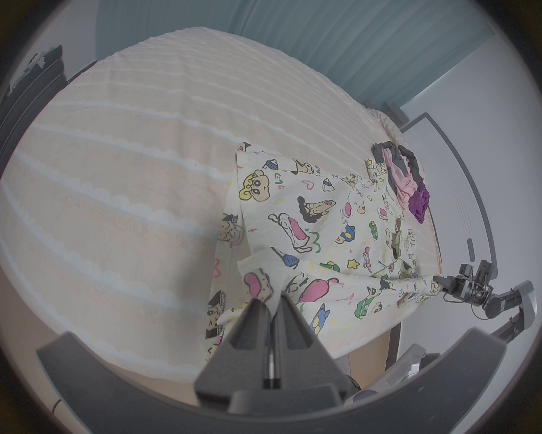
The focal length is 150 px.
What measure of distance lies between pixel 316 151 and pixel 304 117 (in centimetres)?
12.6

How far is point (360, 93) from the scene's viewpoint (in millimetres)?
1077

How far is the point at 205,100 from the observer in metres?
0.22

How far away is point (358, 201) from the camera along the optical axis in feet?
0.96

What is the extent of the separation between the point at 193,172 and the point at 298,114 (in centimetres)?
31.9

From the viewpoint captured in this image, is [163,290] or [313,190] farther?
[313,190]

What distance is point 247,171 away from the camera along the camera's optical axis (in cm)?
19.3

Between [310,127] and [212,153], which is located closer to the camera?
[212,153]

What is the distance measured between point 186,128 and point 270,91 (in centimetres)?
28.2

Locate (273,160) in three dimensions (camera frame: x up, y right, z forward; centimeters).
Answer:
(8.6, 0.4, 21.2)

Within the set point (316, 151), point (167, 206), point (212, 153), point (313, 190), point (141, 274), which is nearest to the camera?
point (141, 274)

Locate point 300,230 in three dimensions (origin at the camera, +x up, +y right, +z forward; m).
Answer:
(-0.017, 0.037, 0.183)

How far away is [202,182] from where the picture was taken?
0.552 feet

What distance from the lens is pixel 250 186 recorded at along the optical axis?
190 millimetres

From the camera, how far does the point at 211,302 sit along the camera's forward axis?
12.5 cm

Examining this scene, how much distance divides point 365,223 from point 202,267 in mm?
316

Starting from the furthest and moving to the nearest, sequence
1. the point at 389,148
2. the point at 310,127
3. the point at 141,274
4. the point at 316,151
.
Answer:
the point at 389,148 > the point at 310,127 > the point at 316,151 > the point at 141,274

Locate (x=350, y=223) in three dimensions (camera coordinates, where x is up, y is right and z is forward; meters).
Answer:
(-0.013, 0.151, 0.260)

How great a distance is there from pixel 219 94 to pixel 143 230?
294 mm

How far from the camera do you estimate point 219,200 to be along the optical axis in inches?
6.73

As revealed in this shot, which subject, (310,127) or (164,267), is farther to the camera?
(310,127)

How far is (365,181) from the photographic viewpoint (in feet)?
1.10

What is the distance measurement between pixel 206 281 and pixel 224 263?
2.6 centimetres
